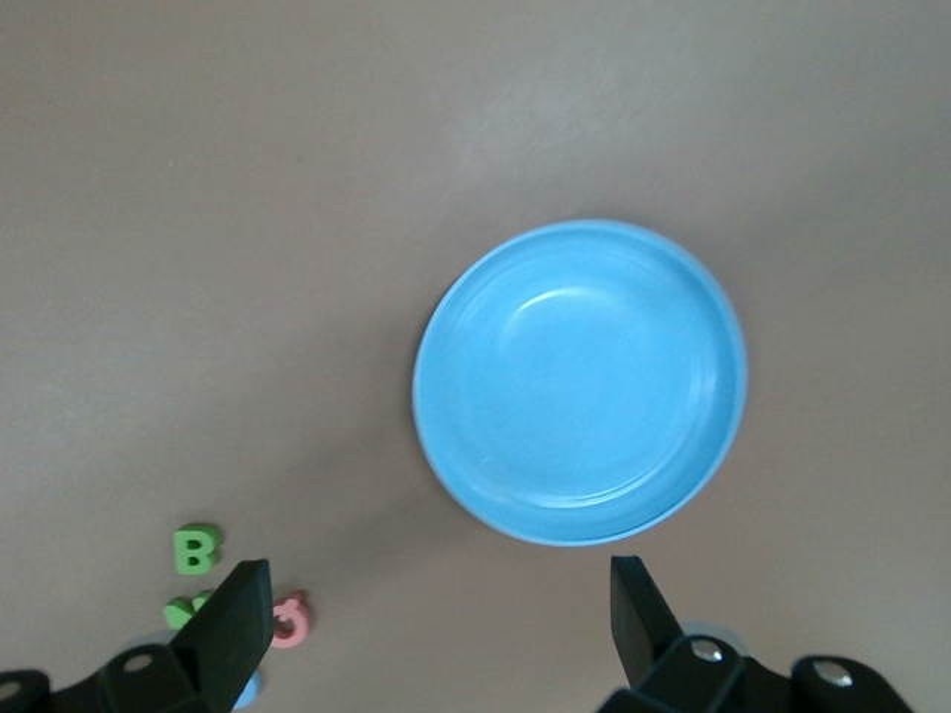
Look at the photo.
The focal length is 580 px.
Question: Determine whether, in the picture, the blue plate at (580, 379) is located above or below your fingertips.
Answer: above

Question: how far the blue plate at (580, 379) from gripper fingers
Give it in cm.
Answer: 21.6

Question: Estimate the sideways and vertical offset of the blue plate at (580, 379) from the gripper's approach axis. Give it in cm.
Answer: right: 7.6 / up: 2.4

